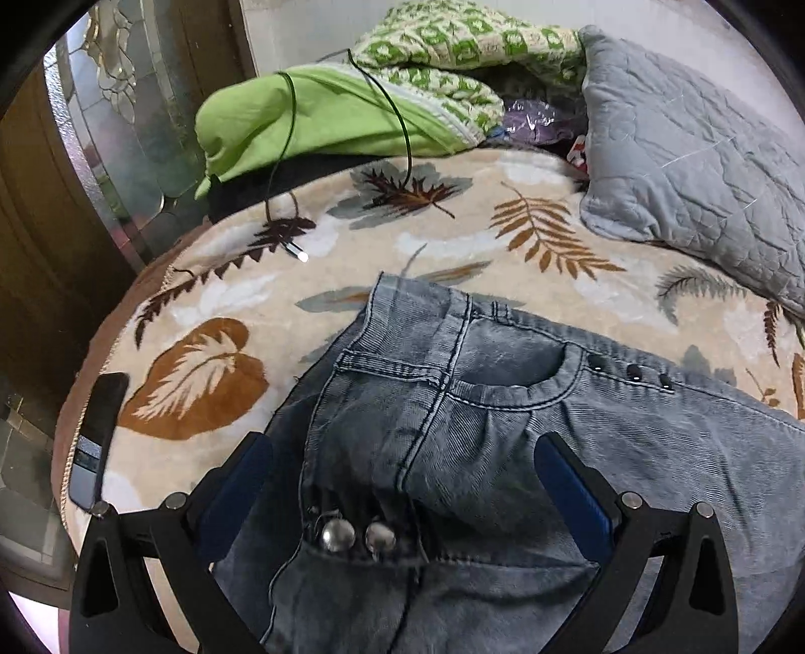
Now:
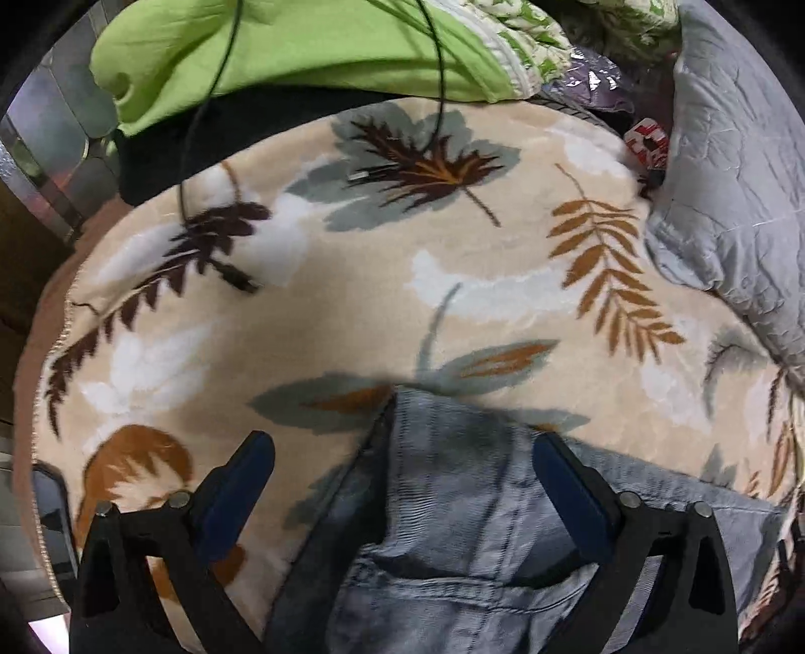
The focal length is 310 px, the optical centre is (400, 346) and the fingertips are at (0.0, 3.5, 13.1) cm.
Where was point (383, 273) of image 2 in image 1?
[380, 243]
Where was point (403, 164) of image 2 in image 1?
[394, 195]
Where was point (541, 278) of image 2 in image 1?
[480, 236]
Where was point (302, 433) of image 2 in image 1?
[325, 314]
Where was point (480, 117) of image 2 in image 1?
[445, 164]
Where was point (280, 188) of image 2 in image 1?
[322, 211]
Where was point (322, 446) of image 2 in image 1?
[336, 318]
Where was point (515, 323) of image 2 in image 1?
[461, 257]
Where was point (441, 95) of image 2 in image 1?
[407, 149]
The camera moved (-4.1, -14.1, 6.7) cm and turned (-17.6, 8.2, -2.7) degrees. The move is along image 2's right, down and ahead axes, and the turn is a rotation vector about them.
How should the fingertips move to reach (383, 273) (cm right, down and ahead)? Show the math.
In image 1: (380, 243)
Lens distortion: small
With the camera's turn undone = (380, 243) rotated by (17.6, -8.2, 2.7) degrees = (335, 115)
Disparity in y = 115 − 273 = -158 px
Pixels from centre = 115 − 346 = -231 px
Depth = (focal length × move down − pixels from centre × move ahead) / disparity = (310 × (-14.1) − (-231) × 6.7) / (-158) = (-4371 − (-1547.7)) / (-158) = -2823.3 / (-158) = 17.9 cm
Right of the camera = (x − centre x) × depth / focal length = (383 − 400) × 17.9 / 310 = -1.0 cm
Down from the camera = (y − centre y) × depth / focal length = (273 − 346) × 17.9 / 310 = -4.2 cm
From the fingertips = (right, down, depth) − fingertips = (-1.0, -4.2, 17.9) − (0.0, 3.5, 13.1) = (-1.0, -7.7, 4.8) cm
Would closing now pinch that exact spot? no
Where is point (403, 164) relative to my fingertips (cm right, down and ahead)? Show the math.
In image 1: (394, 195)
Lens distortion: large, but it mostly cancels out here
With the camera's turn undone = (394, 195) rotated by (17.6, -8.2, 2.7) degrees = (354, 46)
Disparity in y = 46 − 164 = -118 px
Pixels from centre = 46 − 346 = -300 px
Depth = (focal length × move down − pixels from centre × move ahead) / disparity = (310 × (-14.1) − (-300) × 6.7) / (-118) = (-4371 − (-2010)) / (-118) = -2361 / (-118) = 20.0 cm
Right of the camera ≈ 0.2 cm
Down from the camera ≈ -13.4 cm
From the fingertips = (right, down, depth) − fingertips = (0.2, -13.4, 20.0) − (0.0, 3.5, 13.1) = (0.2, -16.9, 6.9) cm
Would closing now pinch that exact spot? no
